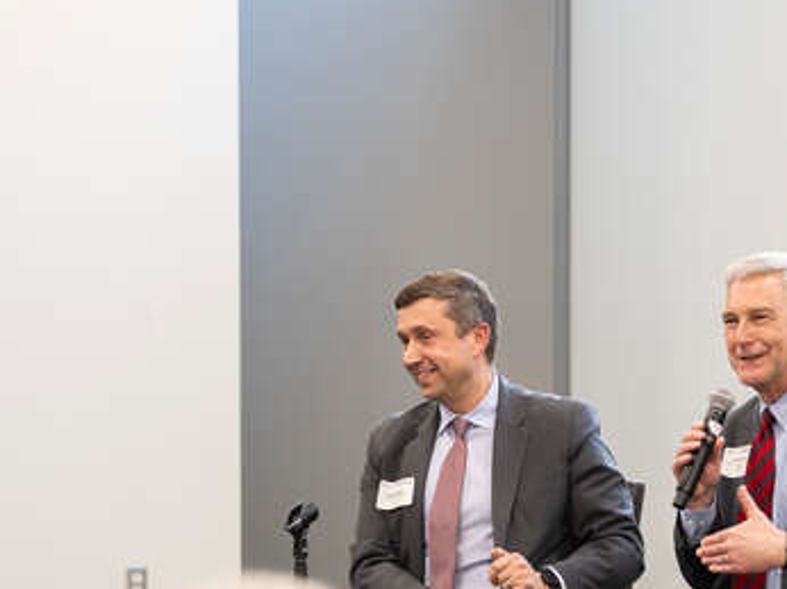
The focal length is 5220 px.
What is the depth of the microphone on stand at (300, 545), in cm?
1310.9
